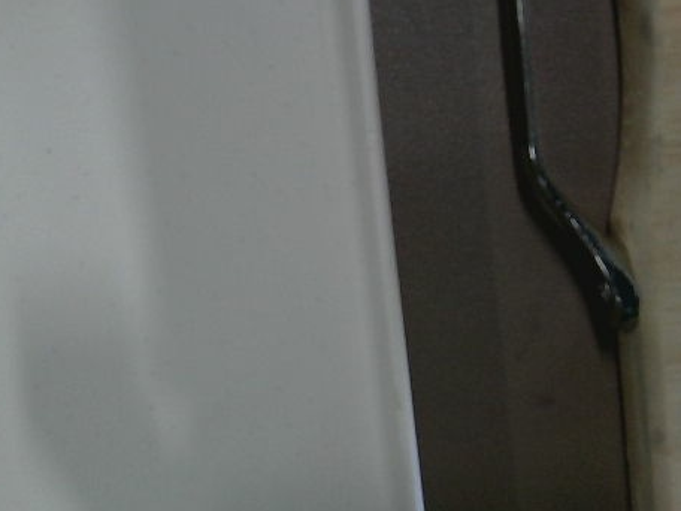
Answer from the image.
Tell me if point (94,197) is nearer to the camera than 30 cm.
yes
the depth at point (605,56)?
~14 cm
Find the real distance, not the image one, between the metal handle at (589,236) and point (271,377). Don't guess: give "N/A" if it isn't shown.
~7 cm
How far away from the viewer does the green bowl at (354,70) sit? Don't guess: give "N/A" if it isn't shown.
N/A
